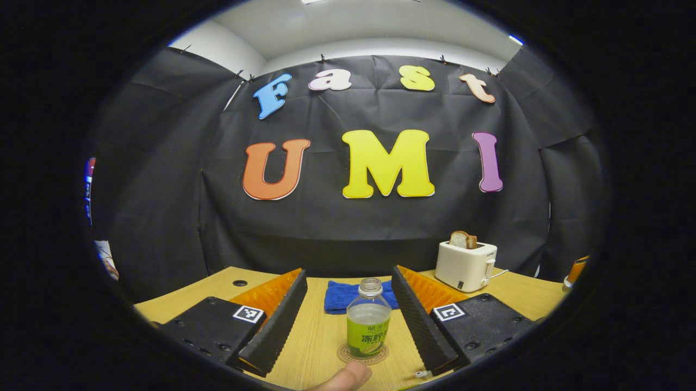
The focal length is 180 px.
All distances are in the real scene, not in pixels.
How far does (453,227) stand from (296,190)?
599mm

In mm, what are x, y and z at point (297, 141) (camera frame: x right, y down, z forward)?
(-201, -263, 642)

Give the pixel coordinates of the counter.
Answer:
[318,331]

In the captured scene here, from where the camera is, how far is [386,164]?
585 mm

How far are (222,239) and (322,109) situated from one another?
786mm

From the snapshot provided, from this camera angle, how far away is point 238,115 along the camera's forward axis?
0.678 metres

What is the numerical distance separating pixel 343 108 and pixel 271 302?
757 mm

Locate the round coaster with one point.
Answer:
(376, 359)

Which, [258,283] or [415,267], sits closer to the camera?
[258,283]

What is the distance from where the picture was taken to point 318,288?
1.539ft

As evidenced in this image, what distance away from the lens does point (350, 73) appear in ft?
2.252

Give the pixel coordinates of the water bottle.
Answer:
(368, 320)

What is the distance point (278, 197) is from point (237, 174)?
24.4cm

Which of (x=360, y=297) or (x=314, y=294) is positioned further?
(x=314, y=294)

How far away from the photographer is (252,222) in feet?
1.924

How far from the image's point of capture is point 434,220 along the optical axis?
1.839ft

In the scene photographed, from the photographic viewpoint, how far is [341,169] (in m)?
0.599

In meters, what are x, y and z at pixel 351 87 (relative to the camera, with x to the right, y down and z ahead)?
(0.017, -0.601, 0.661)

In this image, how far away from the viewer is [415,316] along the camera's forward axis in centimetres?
7.5
